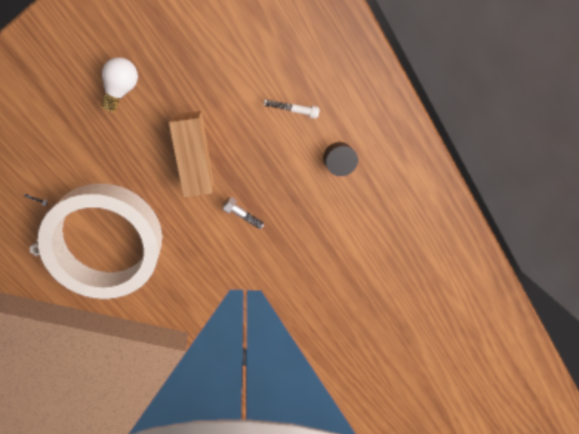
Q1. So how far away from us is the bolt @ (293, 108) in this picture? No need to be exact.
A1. I'd estimate 33cm.

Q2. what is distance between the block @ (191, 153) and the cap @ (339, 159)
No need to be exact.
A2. Straight line: 12cm.

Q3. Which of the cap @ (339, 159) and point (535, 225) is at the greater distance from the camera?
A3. Point (535, 225), it's more distant.

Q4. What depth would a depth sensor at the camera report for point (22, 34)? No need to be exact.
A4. Its depth is about 28cm.

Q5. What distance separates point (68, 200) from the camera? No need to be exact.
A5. Around 32cm.

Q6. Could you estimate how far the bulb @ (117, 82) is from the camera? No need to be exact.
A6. I'd say 28cm.

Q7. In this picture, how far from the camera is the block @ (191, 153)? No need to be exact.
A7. Around 31cm.

